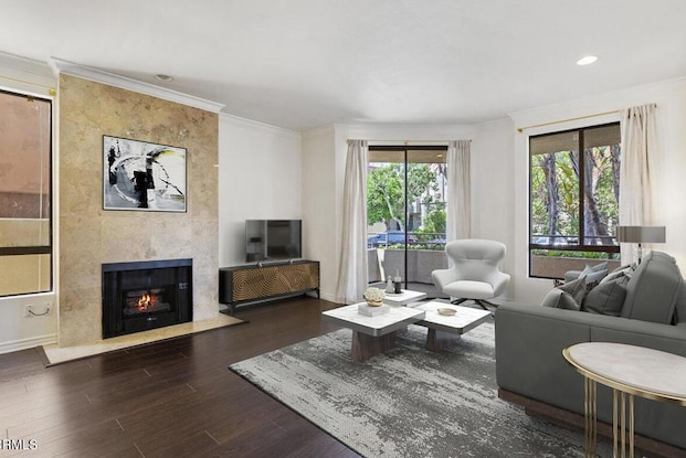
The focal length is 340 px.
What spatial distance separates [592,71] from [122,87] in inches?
197

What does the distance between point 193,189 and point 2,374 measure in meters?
2.49

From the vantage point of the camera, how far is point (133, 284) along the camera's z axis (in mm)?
3869

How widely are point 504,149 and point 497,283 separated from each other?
6.91ft

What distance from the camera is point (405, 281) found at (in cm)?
578

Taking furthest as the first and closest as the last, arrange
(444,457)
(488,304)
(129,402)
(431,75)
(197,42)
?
(488,304)
(431,75)
(197,42)
(129,402)
(444,457)

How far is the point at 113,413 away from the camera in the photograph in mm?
2247

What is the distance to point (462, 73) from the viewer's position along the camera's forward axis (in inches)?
142

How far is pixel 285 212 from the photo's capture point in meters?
5.85

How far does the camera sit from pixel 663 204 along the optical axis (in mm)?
3831

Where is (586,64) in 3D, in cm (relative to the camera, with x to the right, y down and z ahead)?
(241, -163, 343)

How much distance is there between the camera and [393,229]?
5849 mm

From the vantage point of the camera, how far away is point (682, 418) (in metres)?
1.57

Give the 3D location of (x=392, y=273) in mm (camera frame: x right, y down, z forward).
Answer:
(857, 763, 5929)

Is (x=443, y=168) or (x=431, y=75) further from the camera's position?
(x=443, y=168)

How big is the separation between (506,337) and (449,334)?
1474mm

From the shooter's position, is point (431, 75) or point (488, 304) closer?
point (431, 75)

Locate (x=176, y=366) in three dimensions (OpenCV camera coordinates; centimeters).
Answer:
(-145, 120, 298)

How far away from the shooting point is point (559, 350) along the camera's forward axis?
6.34 feet

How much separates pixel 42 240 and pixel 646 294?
16.9ft

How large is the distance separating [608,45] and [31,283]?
6014 mm

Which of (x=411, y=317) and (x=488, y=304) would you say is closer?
(x=411, y=317)

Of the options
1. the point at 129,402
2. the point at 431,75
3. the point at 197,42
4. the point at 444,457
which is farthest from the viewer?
the point at 431,75
